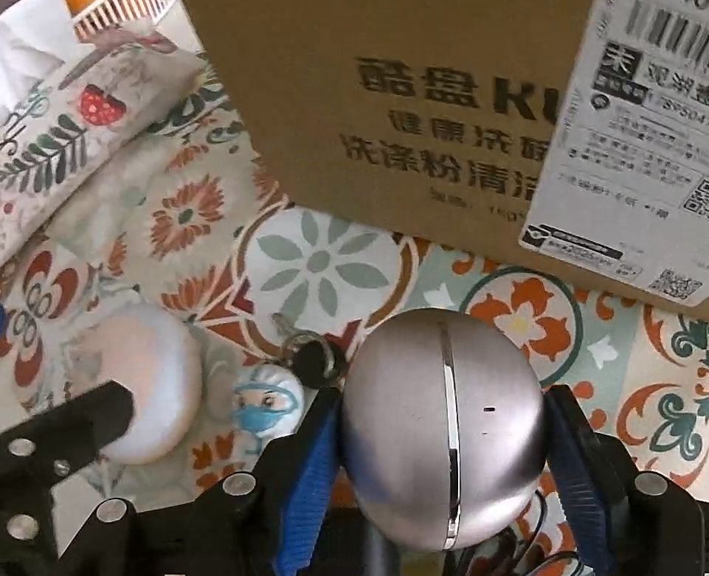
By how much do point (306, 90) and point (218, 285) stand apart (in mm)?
112

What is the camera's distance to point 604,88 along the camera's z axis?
0.085 metres

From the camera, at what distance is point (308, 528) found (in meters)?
0.081

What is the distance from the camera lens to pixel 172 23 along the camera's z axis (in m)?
0.399

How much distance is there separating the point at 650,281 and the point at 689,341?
3.8 centimetres

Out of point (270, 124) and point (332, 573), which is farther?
point (270, 124)

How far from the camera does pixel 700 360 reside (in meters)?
0.142

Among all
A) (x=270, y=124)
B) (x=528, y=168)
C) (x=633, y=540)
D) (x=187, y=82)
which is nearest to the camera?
(x=633, y=540)

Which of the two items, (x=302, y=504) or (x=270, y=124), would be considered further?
(x=270, y=124)

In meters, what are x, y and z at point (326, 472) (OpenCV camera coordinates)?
(-0.008, 0.042, 0.098)

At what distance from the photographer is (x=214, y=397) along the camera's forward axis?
0.191 meters

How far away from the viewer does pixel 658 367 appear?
0.147m

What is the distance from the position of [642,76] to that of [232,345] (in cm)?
18.5

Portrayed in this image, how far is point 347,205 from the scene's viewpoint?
0.651 ft

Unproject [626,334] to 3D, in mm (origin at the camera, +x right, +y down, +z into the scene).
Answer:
(106, 19, 156)

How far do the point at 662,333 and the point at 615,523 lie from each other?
12.4 centimetres

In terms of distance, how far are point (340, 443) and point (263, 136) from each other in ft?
0.414

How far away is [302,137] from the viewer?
166 mm

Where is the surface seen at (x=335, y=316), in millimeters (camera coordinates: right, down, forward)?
(-8, 12, 193)

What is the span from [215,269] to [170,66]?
0.549ft

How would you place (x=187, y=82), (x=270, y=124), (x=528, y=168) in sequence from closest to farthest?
1. (x=528, y=168)
2. (x=270, y=124)
3. (x=187, y=82)

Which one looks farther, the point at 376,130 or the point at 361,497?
the point at 376,130

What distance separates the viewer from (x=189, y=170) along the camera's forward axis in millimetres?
264
